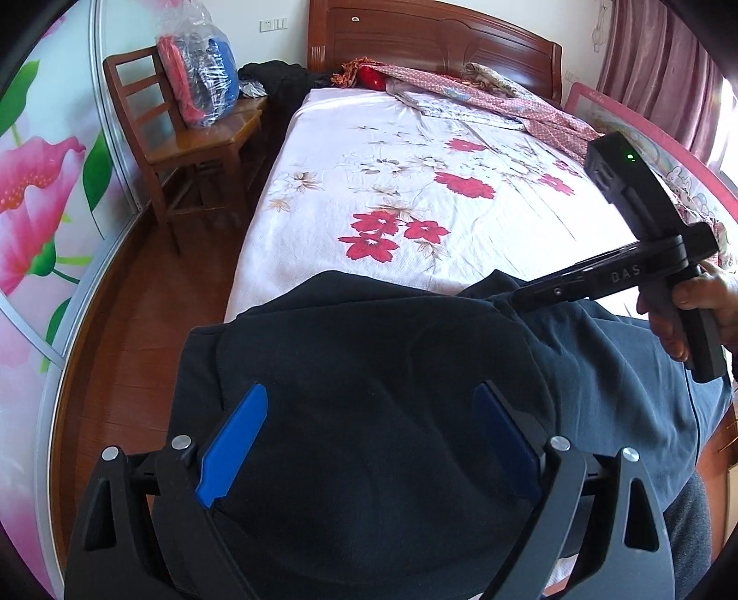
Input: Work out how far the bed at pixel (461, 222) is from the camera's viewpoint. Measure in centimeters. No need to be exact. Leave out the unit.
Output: 34
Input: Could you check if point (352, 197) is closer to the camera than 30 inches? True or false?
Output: True.
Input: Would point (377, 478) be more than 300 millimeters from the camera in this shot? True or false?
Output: False.
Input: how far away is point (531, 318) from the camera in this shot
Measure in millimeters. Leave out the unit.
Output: 194
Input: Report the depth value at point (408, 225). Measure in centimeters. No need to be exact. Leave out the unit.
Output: 32
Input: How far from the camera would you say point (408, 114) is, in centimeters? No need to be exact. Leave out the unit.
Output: 71
